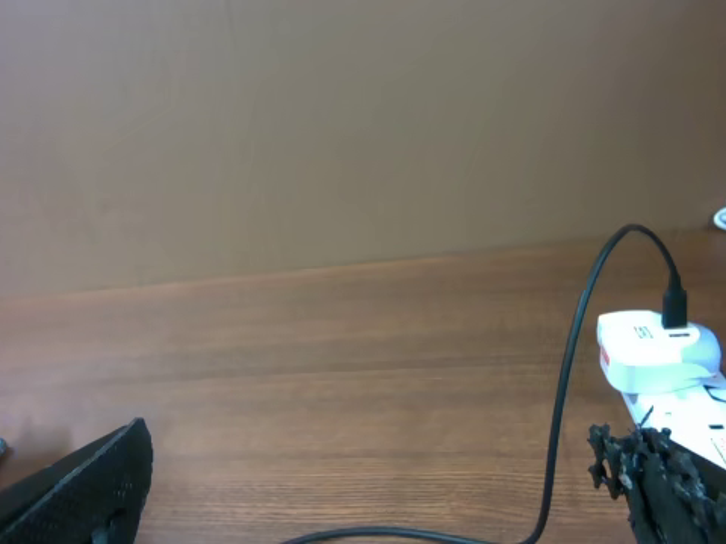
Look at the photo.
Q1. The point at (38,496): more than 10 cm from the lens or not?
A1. No

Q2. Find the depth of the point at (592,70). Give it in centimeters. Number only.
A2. 51.2

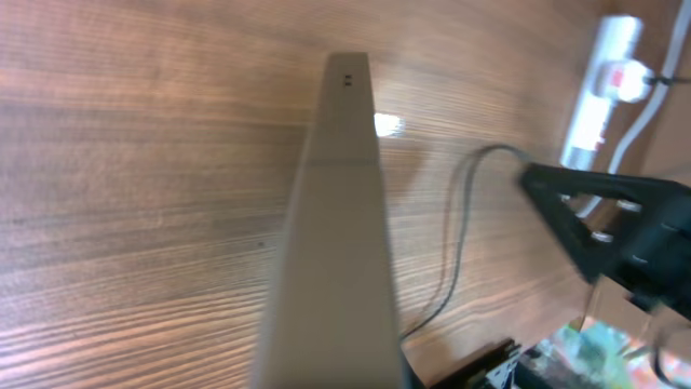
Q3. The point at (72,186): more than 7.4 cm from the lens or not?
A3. Yes

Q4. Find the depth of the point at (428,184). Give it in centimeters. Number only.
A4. 34.4

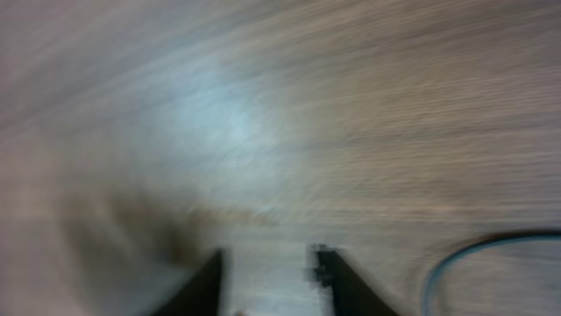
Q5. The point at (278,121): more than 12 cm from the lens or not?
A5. Yes

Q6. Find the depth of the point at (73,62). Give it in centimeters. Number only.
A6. 32.0

